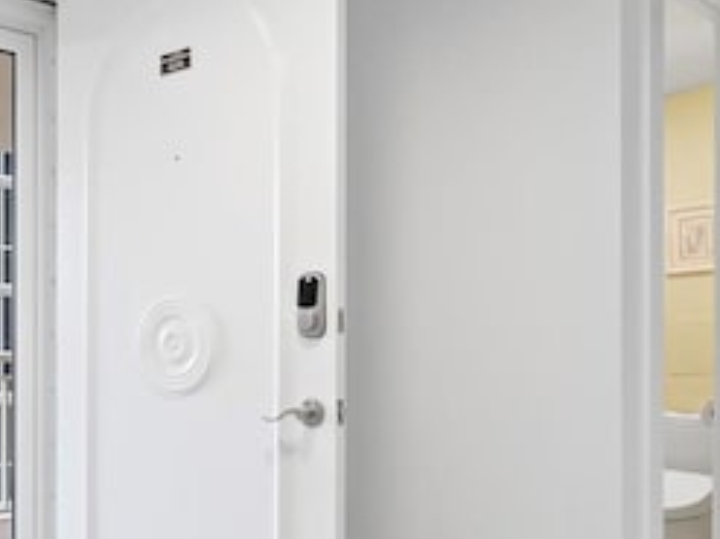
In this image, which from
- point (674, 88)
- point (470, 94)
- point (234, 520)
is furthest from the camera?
point (674, 88)

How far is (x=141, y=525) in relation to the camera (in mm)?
2416

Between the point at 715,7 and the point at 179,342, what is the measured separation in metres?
1.90

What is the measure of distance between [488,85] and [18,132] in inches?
57.1

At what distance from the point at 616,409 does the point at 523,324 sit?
323mm

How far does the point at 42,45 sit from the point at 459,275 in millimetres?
1538

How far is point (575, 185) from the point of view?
8.16 ft

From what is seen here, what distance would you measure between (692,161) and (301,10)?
2858 millimetres

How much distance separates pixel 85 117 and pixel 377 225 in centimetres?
96

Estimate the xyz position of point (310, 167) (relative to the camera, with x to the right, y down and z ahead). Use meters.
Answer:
(-0.14, -0.25, 2.21)

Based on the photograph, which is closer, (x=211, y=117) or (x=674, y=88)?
(x=211, y=117)

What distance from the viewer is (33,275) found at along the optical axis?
2729 mm

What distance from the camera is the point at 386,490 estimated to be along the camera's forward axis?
2.74m

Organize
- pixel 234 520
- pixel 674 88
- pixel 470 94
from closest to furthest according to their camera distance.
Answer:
pixel 234 520, pixel 470 94, pixel 674 88

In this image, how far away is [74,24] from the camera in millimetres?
2631

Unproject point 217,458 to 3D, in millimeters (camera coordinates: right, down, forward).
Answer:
(-387, 512, 2298)

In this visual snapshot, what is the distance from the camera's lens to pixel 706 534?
3832 millimetres

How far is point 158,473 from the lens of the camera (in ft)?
7.86

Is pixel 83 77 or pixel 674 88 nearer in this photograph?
pixel 83 77

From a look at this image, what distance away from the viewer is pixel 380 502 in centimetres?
274

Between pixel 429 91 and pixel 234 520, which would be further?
pixel 429 91

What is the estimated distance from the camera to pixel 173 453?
93.4 inches

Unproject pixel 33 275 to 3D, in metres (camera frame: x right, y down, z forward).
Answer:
(-1.08, 0.01, 2.73)
